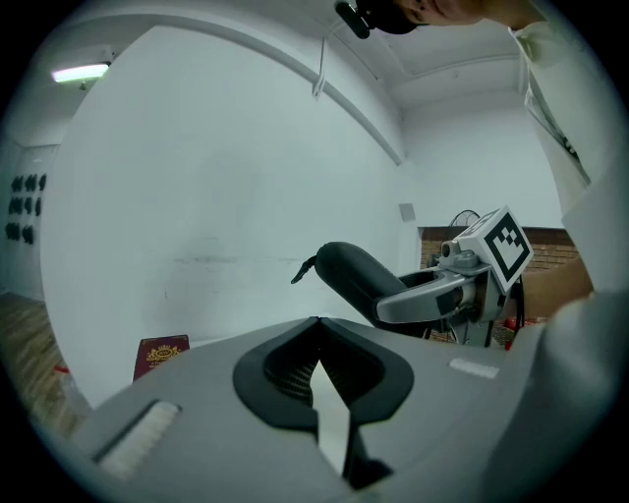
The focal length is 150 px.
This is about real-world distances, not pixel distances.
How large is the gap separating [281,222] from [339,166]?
0.49 metres

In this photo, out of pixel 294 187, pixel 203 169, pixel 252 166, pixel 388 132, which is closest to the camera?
pixel 203 169

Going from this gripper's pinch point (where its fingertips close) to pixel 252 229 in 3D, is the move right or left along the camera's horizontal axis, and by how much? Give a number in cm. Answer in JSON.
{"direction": "left", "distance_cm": 22.9}

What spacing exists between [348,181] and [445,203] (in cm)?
117.4

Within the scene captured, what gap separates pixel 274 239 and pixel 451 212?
1639 millimetres

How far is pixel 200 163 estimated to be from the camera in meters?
0.35

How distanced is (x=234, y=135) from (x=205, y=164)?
0.15 meters

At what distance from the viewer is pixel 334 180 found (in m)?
0.74

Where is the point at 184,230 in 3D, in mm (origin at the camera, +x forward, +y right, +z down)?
(349, -385, -57)

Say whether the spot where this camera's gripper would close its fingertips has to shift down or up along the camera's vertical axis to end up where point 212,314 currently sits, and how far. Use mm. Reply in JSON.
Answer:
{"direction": "down", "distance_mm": 160}

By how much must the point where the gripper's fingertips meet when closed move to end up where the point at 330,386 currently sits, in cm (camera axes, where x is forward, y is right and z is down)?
(18.2, 2.9, 28.9)

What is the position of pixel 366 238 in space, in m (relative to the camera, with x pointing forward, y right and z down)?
(0.953, 0.333, -0.078)

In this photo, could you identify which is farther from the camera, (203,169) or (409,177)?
(409,177)

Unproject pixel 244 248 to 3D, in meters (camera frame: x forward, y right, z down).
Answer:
(0.475, -0.243, -0.006)

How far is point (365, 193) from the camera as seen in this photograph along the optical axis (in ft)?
3.07

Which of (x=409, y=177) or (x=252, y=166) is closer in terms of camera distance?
(x=252, y=166)

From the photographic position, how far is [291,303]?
60.4cm

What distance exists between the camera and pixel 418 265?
4.549ft

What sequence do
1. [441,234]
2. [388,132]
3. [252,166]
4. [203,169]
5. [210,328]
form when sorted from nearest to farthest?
[203,169] < [210,328] < [252,166] < [388,132] < [441,234]

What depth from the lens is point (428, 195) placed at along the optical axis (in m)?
1.30

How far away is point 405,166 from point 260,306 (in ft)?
6.31

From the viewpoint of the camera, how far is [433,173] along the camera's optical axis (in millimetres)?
1240

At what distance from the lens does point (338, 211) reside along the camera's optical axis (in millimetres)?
765

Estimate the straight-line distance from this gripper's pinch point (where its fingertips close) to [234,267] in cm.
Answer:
44.5

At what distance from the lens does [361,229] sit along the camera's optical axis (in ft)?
2.99

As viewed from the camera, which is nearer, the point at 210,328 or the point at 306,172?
the point at 210,328

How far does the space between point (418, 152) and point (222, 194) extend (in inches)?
78.43
